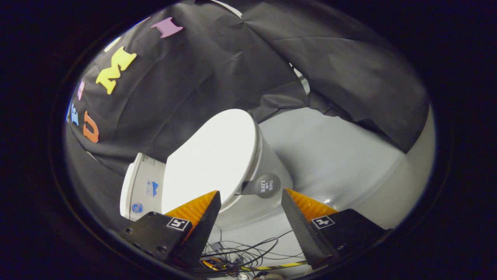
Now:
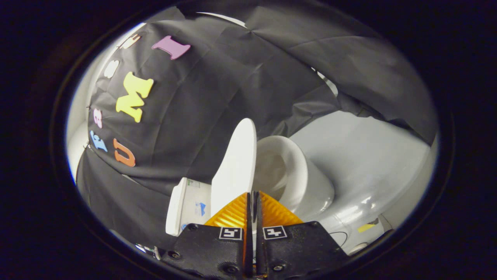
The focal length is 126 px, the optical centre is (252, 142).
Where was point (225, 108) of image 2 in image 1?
[193, 89]
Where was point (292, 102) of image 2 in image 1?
[262, 92]
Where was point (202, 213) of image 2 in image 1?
[153, 194]
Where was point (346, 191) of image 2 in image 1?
[305, 187]
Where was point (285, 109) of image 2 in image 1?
[253, 98]
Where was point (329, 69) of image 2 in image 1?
[305, 65]
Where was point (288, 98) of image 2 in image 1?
[258, 88]
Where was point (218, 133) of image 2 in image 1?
[181, 114]
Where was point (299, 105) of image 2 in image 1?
[268, 96]
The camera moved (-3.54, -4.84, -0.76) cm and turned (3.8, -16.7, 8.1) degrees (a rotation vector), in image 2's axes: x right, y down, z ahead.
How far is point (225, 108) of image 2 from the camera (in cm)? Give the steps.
In image 1: (193, 89)
Lens distortion: too large to triangulate
Estimated depth ≈ 88.6 cm
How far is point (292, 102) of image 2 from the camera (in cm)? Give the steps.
In image 1: (262, 92)
Lens distortion: too large to triangulate
Estimated depth ≈ 86.5 cm
